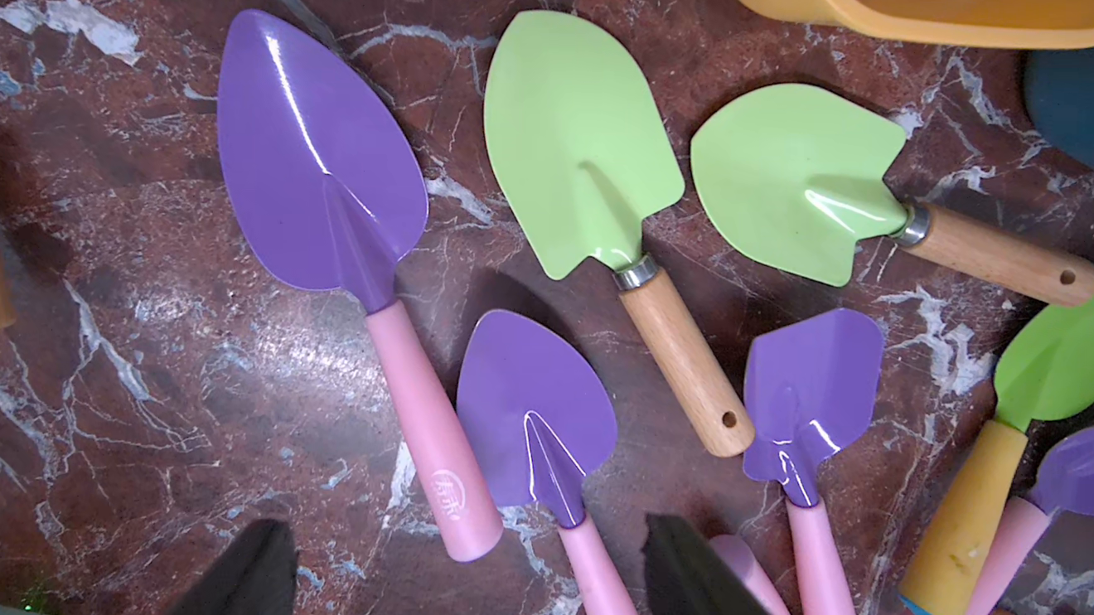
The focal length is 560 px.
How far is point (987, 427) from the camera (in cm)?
29.7
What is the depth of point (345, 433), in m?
0.248
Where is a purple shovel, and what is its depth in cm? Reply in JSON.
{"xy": [317, 156], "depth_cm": 21.1}
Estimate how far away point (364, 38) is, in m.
0.213
